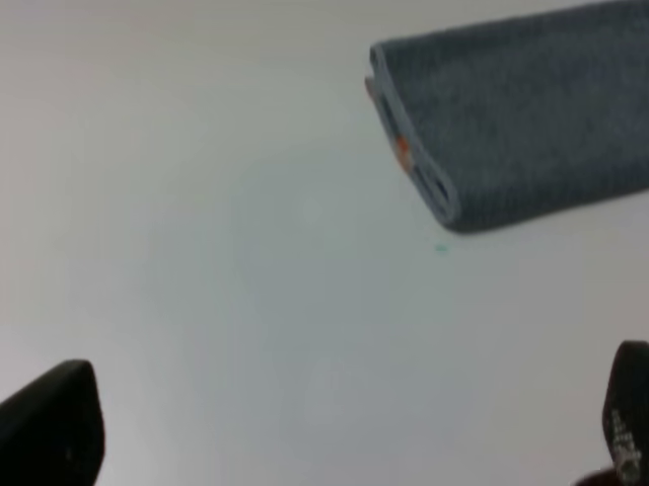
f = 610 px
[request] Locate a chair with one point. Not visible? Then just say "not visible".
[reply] not visible
[request] What is the depth value of the towel at x=517, y=112? Use cm. Leave out the unit. Not visible? Then just say "not visible".
[reply] 48.0
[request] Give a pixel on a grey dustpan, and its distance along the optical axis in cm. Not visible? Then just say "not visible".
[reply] not visible
